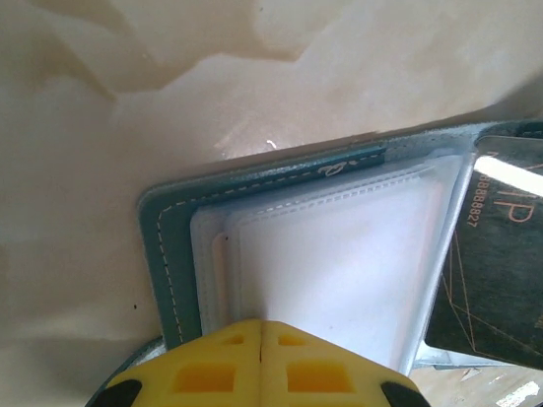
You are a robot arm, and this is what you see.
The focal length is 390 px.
How far does the camera sit from the dark card at [510, 264]? 10.8 cm
How far away does the spot at [501, 238] sit from the point where this was shot? 10.6 cm
is the spot at [389, 190] more distant from the lens than the spot at [455, 315]
True or false? false
How far is the spot at [389, 251] beyond the spot at [90, 142] as seen from the camera? 3.8 cm
please estimate depth for the spot at [495, 33] 9.3 cm
From the camera, how far is the spot at [407, 39]? 8.3 cm
